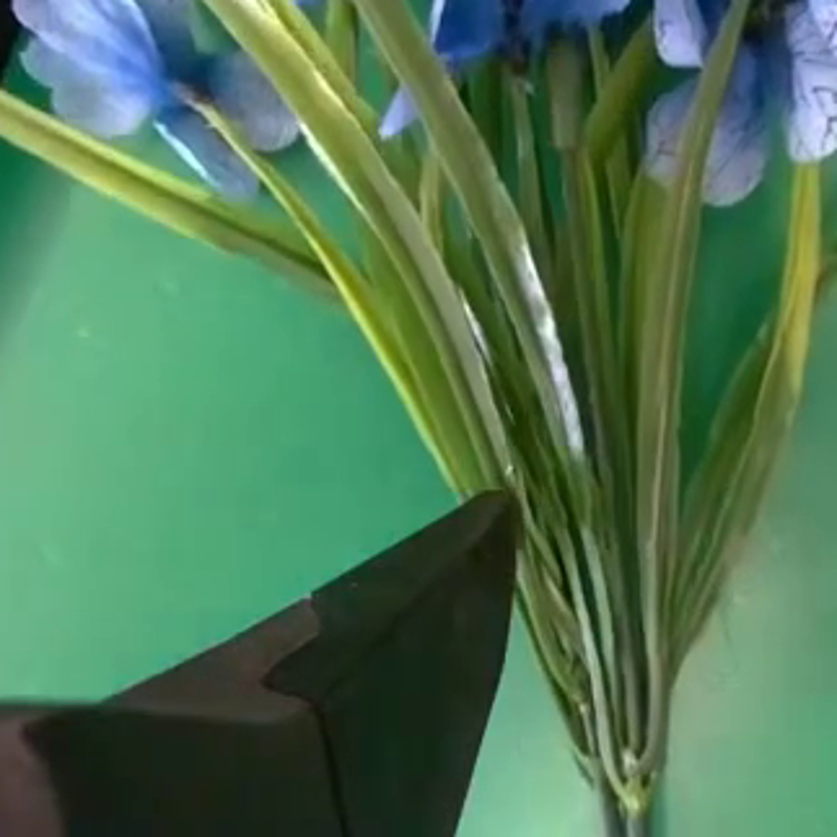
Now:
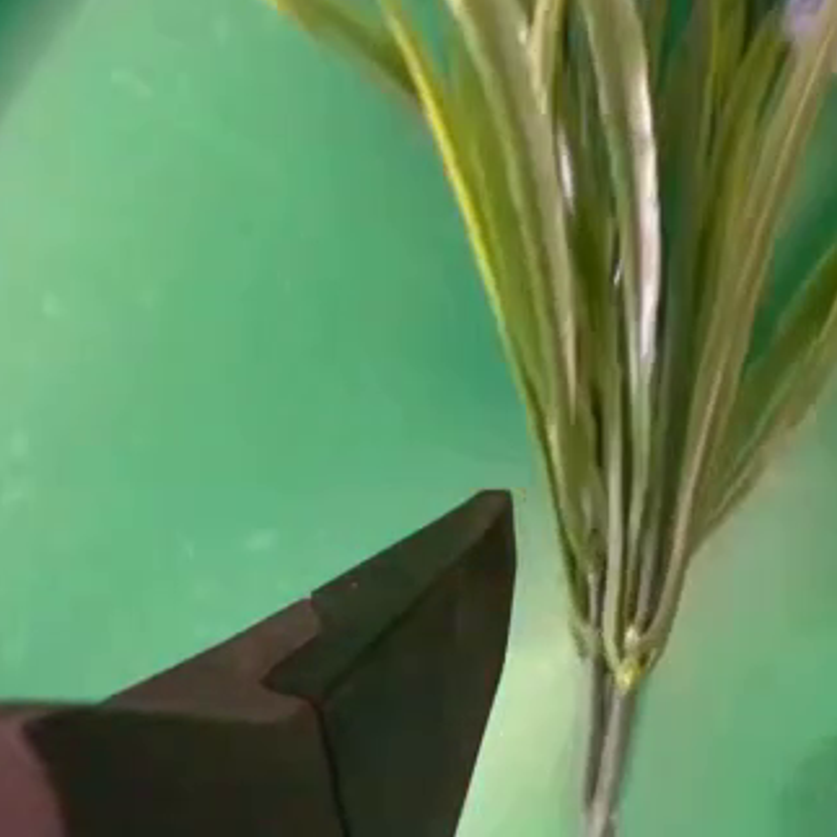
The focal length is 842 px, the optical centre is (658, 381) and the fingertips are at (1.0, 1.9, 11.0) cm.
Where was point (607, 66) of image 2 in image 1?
[492, 245]
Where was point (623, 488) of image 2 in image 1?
[591, 617]
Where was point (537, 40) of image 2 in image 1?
[425, 218]
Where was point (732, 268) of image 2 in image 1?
[649, 389]
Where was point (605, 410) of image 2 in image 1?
[561, 550]
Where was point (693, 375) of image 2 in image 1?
[633, 492]
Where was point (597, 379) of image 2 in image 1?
[547, 524]
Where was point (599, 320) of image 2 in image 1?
[539, 469]
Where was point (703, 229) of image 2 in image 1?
[622, 363]
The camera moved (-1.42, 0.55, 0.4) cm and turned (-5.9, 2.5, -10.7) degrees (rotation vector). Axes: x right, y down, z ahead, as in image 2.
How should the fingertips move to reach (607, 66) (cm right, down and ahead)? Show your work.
Same point in image 1: (492, 245)
Lens distortion: small
Without the rotation = (492, 245) rotated by (5.9, -2.5, 10.7) degrees = (487, 120)
Shift in x = 487 - 607 = -120 px
Pixels from centre = 487 - 658 = -171 px
Depth = (focal length × move right - pixels from centre × move ahead) / shift = (842 × (-1.42) - (-171) × 0.4) / (-120) = (-1195.64 - (-68.4)) / (-120) = -1127.24 / (-120) = 9.4 cm
Right of the camera = (x - centre x) × depth / focal length = (607 - 658) × 9.4 / 842 = -0.6 cm
Down from the camera = (y - centre y) × depth / focal length = (66 - 381) × 9.4 / 842 = -3.5 cm
From the fingertips = (right, down, depth) - fingertips = (-0.6, -3.5, 9.4) - (1.0, 1.9, 11.0) = (-1.6, -5.4, -1.6) cm
Between the fingers? no
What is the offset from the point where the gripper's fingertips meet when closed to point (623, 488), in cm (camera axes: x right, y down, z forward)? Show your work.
Same point in image 1: (591, 617)
Lens distortion: small
Without the rotation = (591, 617) rotated by (5.9, -2.5, 10.7) degrees = (522, 508)
Shift in x = 522 - 623 = -101 px
Pixels from centre = 522 - 658 = -136 px
Depth = (focal length × move right - pixels from centre × move ahead) / shift = (842 × (-1.42) - (-136) × 0.4) / (-101) = (-1195.64 - (-54.4)) / (-101) = -1141.24 / (-101) = 11.3 cm
Right of the camera = (x - centre x) × depth / focal length = (623 - 658) × 11.3 / 842 = -0.5 cm
Down from the camera = (y - centre y) × depth / focal length = (488 - 381) × 11.3 / 842 = 1.4 cm
From the fingertips = (right, down, depth) - fingertips = (-0.5, 1.4, 11.3) - (1.0, 1.9, 11.0) = (-1.5, -0.5, 0.3) cm
Between the fingers? maybe
